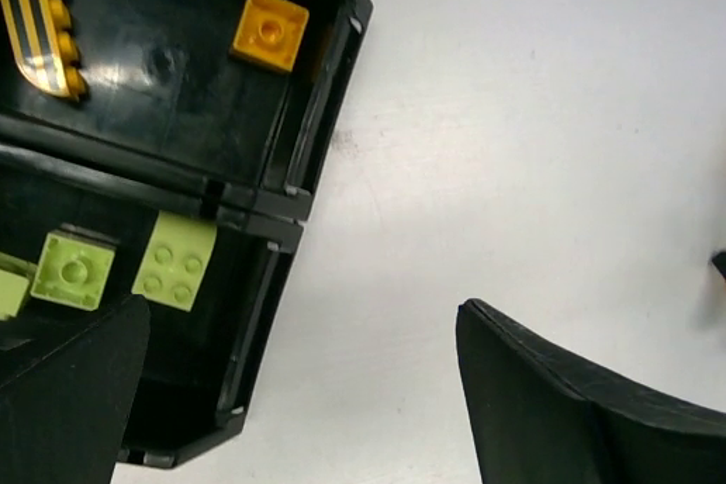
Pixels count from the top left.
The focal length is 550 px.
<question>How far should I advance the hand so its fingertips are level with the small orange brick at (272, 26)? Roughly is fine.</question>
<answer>18 centimeters</answer>
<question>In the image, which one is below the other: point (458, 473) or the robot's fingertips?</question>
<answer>point (458, 473)</answer>
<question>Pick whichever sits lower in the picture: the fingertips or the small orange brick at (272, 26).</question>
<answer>the fingertips</answer>
